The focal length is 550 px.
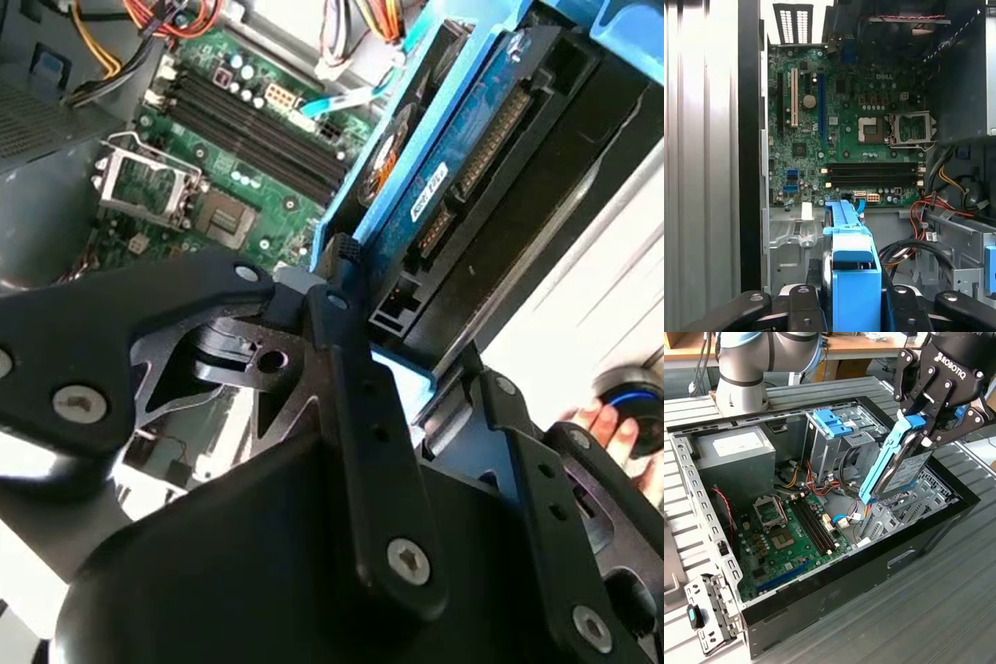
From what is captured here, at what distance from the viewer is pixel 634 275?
43.1 cm

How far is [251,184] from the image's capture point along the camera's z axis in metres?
0.41

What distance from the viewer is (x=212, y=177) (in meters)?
0.41

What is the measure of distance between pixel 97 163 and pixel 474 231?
0.35m

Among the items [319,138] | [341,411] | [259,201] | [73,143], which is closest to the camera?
[341,411]

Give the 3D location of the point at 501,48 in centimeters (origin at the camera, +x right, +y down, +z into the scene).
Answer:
(3.7, -6.2, 11.7)

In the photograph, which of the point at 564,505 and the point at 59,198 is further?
the point at 59,198

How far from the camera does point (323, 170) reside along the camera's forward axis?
39.8cm

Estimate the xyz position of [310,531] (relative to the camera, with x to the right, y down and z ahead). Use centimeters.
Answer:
(-0.3, 2.6, 7.0)

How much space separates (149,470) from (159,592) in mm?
326

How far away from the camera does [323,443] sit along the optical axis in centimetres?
8.4

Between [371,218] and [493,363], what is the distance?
364 millimetres

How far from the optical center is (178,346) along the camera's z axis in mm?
107

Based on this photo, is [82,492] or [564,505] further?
[564,505]

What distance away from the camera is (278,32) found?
0.37 metres

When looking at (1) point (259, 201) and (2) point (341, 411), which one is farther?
(1) point (259, 201)

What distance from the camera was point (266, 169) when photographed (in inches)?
15.81

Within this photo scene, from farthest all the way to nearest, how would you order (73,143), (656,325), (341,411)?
(656,325) → (73,143) → (341,411)

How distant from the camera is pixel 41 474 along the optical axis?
0.06m

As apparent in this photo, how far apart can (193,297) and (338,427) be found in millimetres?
36

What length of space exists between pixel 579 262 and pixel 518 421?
1.186 feet

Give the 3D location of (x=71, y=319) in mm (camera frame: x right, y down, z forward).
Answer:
(-37, -2, 79)
